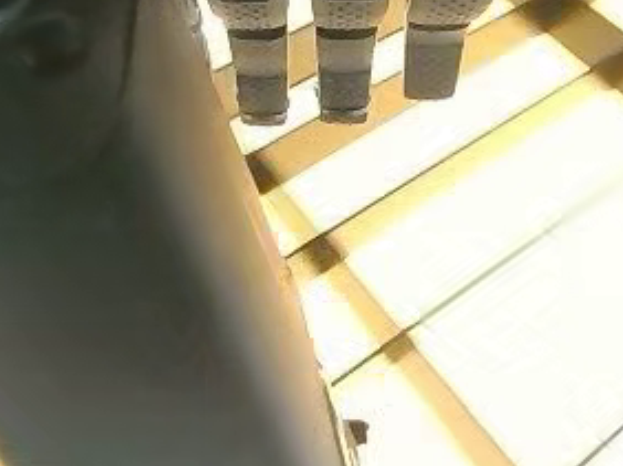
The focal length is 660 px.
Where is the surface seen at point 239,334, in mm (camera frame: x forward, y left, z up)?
(65, 7, -10)

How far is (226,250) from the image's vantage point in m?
0.060

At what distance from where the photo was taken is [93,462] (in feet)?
0.216

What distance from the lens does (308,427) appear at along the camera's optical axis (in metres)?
0.081

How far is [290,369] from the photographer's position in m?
0.074

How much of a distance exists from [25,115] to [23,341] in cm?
2.0

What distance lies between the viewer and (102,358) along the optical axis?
0.197 ft

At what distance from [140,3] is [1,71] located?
0.042 feet

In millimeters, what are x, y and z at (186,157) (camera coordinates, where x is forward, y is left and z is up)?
(56, 11, 6)

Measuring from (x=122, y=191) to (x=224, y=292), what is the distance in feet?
0.046

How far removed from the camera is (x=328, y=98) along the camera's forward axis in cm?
18.4

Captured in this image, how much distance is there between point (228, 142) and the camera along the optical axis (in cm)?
6.5

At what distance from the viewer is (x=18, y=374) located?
5.8cm

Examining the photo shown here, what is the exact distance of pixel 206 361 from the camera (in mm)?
65

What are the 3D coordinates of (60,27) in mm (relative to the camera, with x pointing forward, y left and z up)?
(47, 18, 15)
